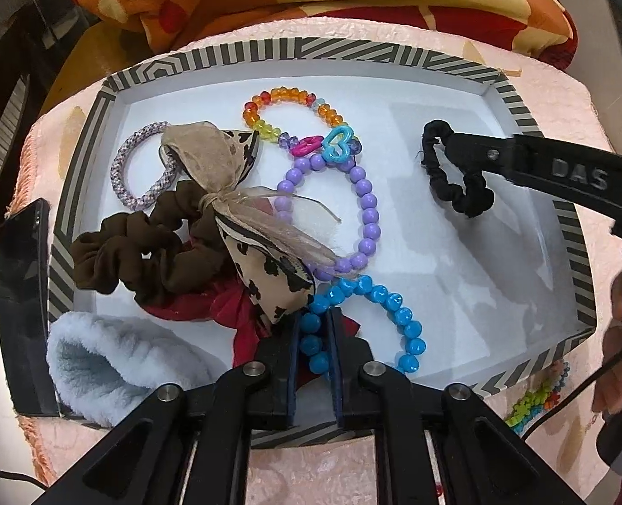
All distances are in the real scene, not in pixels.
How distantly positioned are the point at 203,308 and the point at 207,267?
2.1cm

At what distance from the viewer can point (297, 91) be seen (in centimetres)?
16.7

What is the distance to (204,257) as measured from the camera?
106 mm

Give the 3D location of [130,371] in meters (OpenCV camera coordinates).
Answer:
(-0.070, 0.046, 0.085)

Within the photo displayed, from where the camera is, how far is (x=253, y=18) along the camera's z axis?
170 millimetres

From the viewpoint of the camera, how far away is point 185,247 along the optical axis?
112 millimetres

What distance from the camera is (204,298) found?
0.11 m

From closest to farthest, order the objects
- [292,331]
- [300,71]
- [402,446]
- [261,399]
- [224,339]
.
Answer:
[402,446]
[261,399]
[292,331]
[224,339]
[300,71]

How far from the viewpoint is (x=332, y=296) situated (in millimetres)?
131

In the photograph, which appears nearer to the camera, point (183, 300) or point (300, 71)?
point (183, 300)

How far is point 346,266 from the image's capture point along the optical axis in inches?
5.46

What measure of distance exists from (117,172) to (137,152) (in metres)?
0.02

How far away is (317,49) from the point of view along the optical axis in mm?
157

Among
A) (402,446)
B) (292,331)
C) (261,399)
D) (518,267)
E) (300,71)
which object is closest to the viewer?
(402,446)

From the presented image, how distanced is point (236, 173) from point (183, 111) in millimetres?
93

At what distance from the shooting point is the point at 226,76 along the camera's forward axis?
0.17 m

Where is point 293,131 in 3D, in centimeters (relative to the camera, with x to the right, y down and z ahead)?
(-1.1, -7.6, 16.4)

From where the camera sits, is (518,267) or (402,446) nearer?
(402,446)

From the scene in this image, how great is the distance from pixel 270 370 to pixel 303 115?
155mm

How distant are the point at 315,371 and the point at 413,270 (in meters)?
0.08

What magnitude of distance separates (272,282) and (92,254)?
76 mm

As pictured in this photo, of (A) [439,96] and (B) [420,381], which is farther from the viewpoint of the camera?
(A) [439,96]

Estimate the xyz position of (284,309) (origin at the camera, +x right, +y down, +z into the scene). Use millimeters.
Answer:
(-9, 20, 98)
